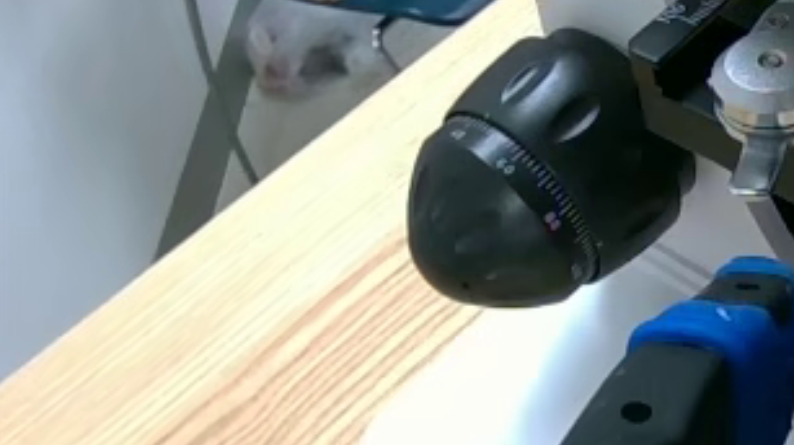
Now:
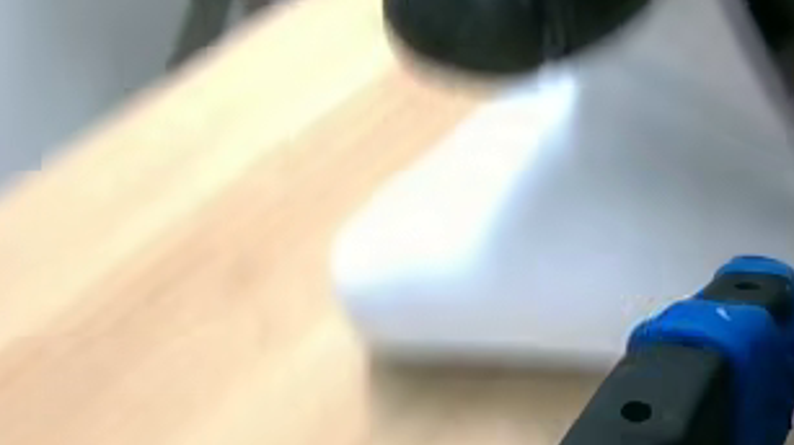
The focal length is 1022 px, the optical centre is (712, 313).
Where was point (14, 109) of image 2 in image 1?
[37, 205]
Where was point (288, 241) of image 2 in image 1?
[313, 406]
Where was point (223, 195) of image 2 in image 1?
[246, 356]
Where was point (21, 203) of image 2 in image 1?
[45, 368]
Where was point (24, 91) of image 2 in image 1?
[47, 187]
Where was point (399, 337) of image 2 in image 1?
out of view
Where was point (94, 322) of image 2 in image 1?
out of view
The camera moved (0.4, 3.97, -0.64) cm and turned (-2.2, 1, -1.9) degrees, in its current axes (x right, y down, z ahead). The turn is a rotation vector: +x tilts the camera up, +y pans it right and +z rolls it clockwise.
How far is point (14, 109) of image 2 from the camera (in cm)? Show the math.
Same point in image 1: (37, 205)
Lens distortion: too large to triangulate
Estimated depth ≈ 117.4 cm
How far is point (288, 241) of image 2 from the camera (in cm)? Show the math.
Same point in image 1: (313, 406)
Lens distortion: small
With the camera's turn undone = (313, 406) rotated by (2.2, -1, 1.9) degrees = (291, 353)
Disparity in y = 353 − 241 = 112 px
Pixels from centre = 353 − 313 = 40 px
Depth = (focal length × move down − pixels from centre × move ahead) / disparity = (1022 × 3.97 − 40 × (-0.64)) / 112 = (4057.34 − (-25.6)) / 112 = 4082.94 / 112 = 36.5 cm
